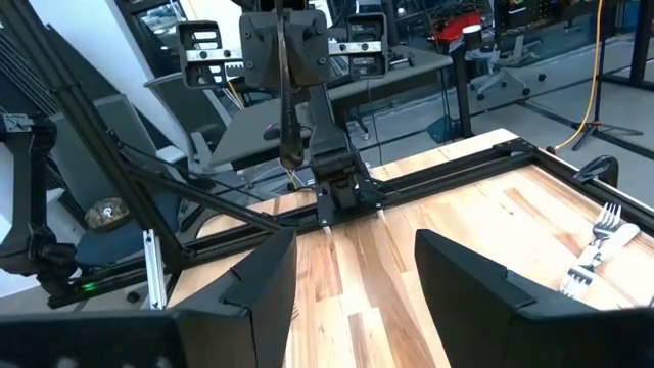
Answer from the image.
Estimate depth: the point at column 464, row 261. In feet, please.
0.3
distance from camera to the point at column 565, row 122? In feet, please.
8.0
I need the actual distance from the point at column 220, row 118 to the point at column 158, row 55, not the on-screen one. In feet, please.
6.1
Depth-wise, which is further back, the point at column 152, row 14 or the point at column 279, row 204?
point at column 152, row 14
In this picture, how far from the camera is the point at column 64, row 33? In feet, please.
8.7
